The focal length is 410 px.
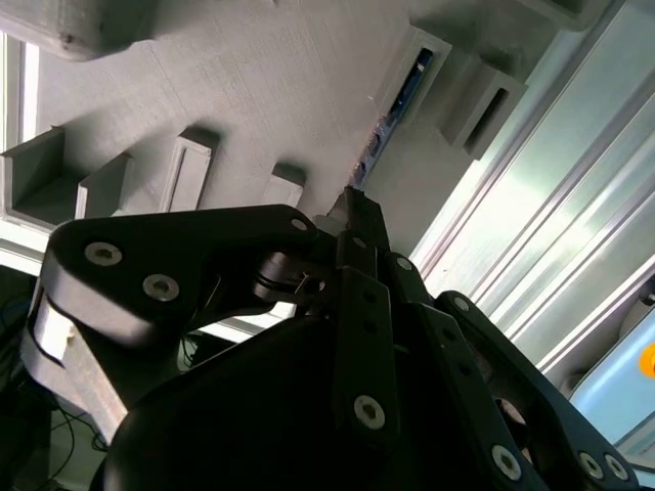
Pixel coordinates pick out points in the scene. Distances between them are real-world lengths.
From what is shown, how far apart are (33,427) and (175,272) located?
6.702 ft

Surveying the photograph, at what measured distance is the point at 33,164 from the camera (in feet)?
0.62

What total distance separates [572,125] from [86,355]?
0.725 feet

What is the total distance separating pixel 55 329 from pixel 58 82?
16.6cm

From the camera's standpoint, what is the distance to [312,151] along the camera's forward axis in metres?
0.20

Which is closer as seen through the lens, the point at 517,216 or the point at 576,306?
the point at 517,216

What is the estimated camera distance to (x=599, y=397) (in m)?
0.25

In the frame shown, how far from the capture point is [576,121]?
0.20 meters

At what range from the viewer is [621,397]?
25.0 centimetres

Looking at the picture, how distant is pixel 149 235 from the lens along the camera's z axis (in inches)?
3.29

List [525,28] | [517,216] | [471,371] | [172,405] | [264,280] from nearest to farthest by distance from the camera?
[172,405] < [471,371] < [264,280] < [525,28] < [517,216]

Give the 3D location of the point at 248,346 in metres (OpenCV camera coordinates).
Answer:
(-0.015, 0.019, 0.076)

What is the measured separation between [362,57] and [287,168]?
6.4 centimetres

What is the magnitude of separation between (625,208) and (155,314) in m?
0.25

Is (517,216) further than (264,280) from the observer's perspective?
Yes

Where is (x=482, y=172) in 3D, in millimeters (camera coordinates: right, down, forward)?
(82, -37, 211)

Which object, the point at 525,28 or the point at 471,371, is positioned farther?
the point at 525,28

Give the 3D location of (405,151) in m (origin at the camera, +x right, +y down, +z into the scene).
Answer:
(0.039, -0.045, 0.200)

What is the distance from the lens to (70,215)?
199mm

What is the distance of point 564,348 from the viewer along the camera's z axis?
0.27 meters

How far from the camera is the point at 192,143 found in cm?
19.1

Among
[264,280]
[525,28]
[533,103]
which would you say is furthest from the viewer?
[533,103]
